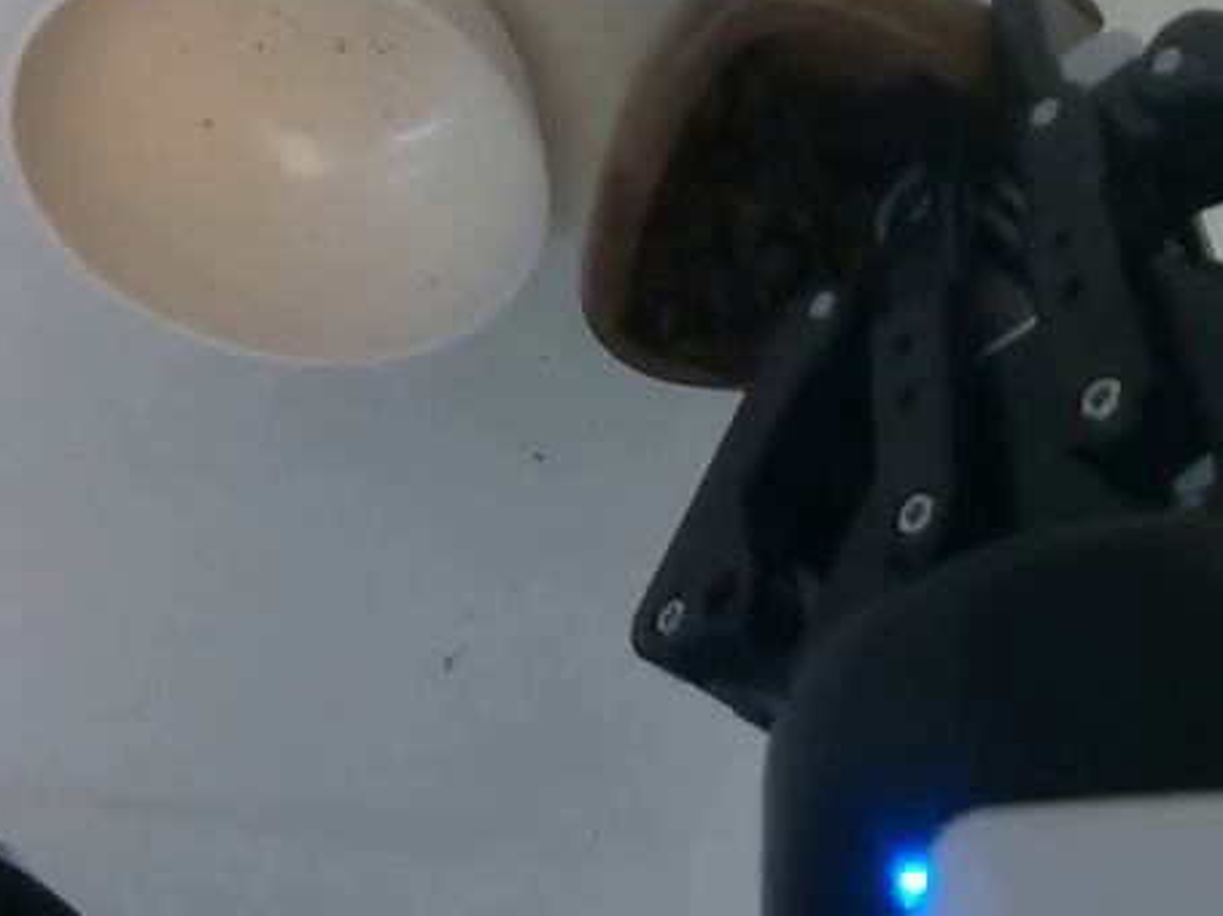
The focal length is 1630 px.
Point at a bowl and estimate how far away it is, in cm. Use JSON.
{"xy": [270, 133], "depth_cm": 42.0}
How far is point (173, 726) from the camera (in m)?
0.618
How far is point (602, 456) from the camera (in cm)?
51.4
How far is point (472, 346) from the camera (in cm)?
48.2
